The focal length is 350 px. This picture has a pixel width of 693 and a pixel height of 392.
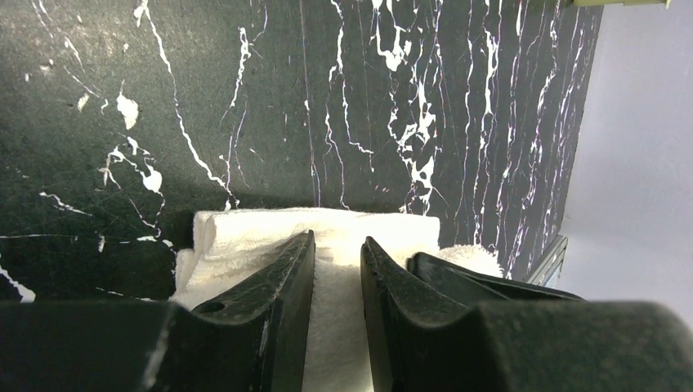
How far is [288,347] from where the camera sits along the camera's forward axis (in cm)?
9.0

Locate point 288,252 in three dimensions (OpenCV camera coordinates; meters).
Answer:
(-0.018, 0.019, 0.124)

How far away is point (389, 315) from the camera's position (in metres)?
0.07

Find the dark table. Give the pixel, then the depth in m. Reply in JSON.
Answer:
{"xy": [245, 98], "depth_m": 0.129}

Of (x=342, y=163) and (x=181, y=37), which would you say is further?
(x=342, y=163)

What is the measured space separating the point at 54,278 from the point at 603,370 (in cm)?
12.4

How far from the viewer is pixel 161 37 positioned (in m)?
0.10

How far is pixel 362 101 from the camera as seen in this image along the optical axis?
17.6cm

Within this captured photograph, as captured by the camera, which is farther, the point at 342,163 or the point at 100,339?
the point at 342,163

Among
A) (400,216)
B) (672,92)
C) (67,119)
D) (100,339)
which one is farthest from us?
(672,92)

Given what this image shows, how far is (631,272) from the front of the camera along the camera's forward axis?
0.63 m

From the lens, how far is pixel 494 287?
14.6 cm

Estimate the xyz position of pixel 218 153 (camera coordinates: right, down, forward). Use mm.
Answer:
(-44, -16, 126)

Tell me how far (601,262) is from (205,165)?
2.534ft

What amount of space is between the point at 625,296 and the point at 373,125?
2.389 ft

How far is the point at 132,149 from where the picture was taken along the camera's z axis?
105 millimetres

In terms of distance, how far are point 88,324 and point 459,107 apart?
10.10 inches

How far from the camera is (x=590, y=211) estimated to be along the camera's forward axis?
644 millimetres
